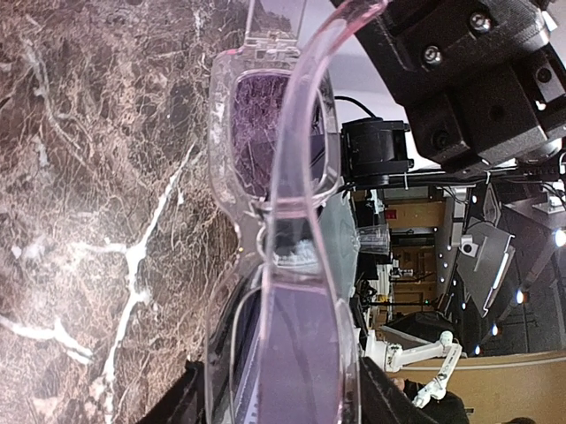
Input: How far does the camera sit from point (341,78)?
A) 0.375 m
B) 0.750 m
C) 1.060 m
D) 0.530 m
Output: D
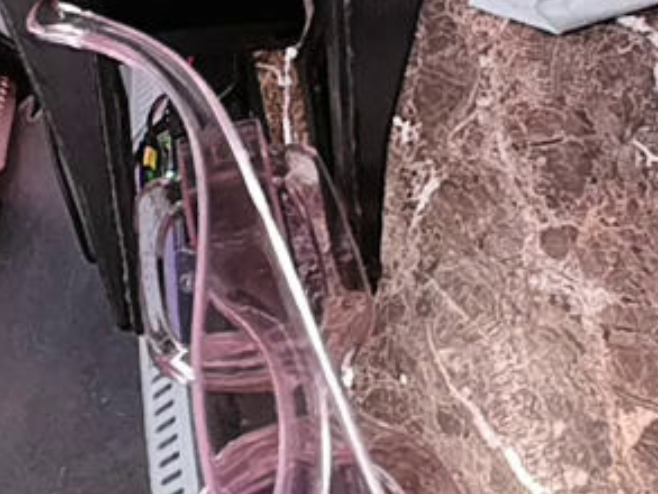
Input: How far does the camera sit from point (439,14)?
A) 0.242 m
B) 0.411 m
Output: B
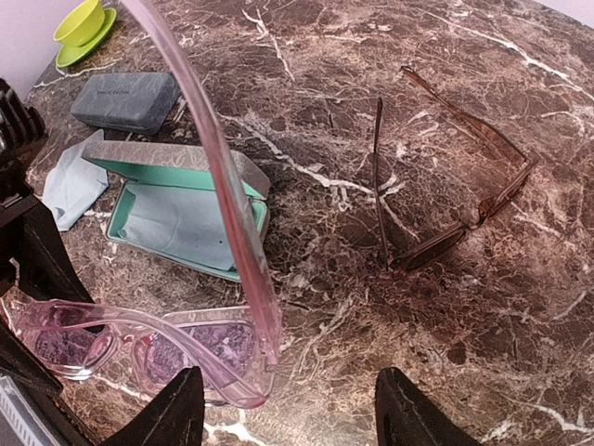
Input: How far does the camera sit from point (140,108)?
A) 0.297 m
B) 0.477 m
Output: A
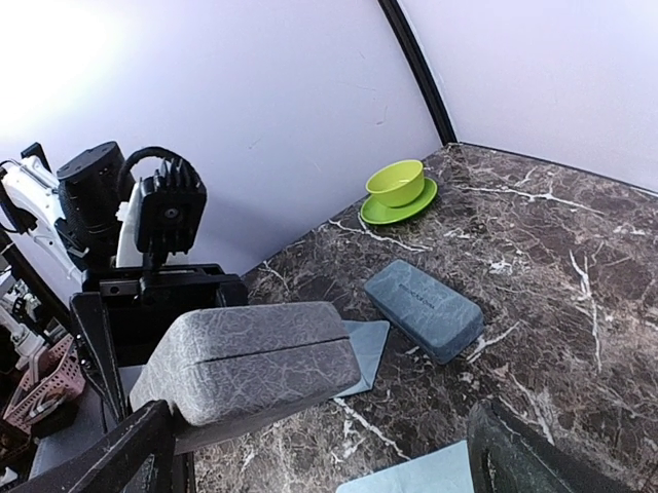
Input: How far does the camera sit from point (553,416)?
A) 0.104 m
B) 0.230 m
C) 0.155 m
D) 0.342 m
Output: B
